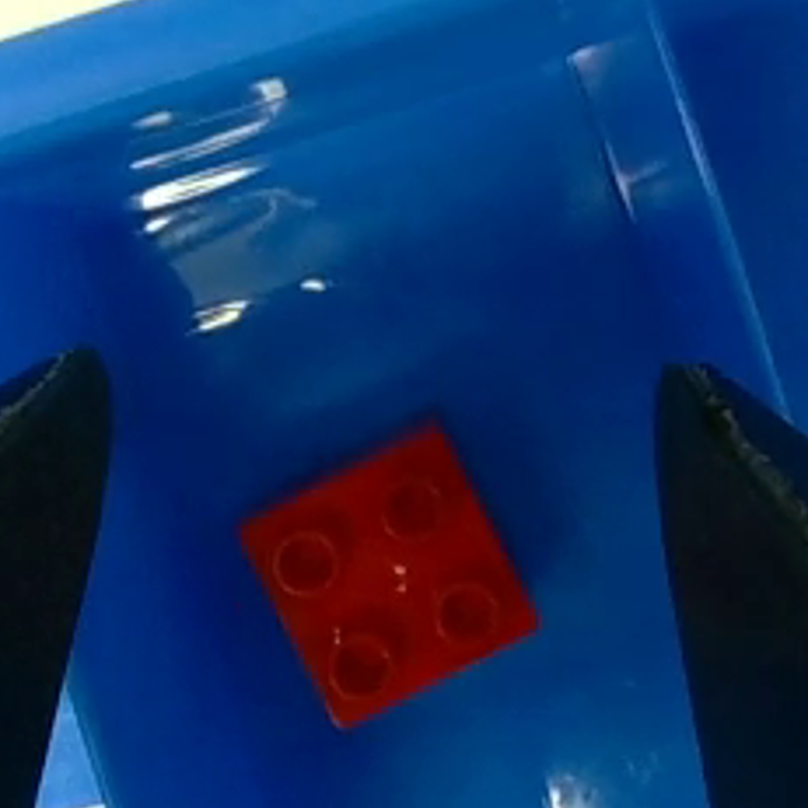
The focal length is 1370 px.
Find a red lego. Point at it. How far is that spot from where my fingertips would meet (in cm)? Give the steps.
Where the fingertips would meet: at (377, 381), depth: about 14.9 cm
Red lego: at (386, 575), depth: about 18.8 cm
Ahead = object depth - fingertip depth = 18.8 - 14.9 = 3.9 cm
Right of the fingertips: about 0.0 cm
Down from the fingertips: about 3.1 cm
Total distance = sqrt(ahead^2 + right^2 + down^2) = sqrt(3.9^2 + 0.0^2 + 3.1^2) = 5.0 cm
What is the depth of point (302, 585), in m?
0.188
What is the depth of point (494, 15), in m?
0.141
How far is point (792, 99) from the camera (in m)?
0.208
